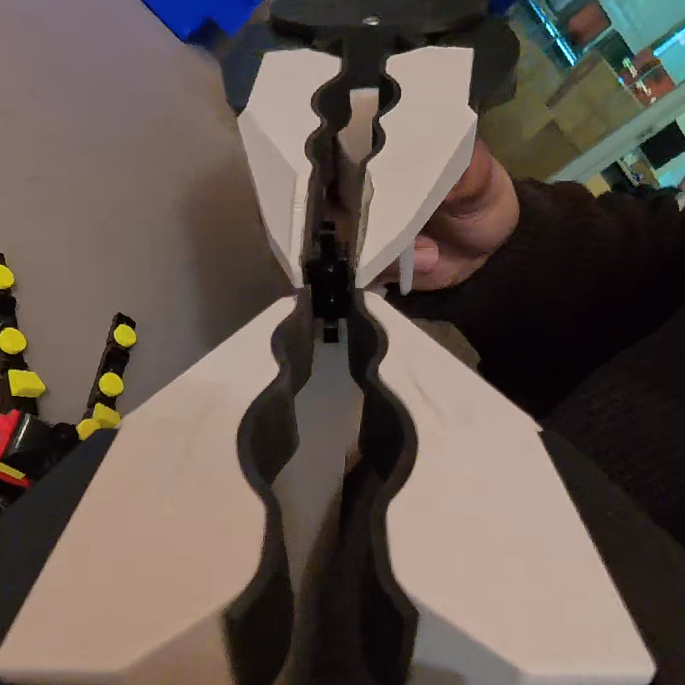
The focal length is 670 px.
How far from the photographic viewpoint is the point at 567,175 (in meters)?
4.319

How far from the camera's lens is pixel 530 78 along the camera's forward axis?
4513 millimetres

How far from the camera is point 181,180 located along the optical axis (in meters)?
0.341

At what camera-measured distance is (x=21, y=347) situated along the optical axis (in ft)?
0.670

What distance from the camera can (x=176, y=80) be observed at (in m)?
0.395

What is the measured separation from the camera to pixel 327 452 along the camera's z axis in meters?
0.311

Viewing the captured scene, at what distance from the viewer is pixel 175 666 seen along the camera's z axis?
0.211ft
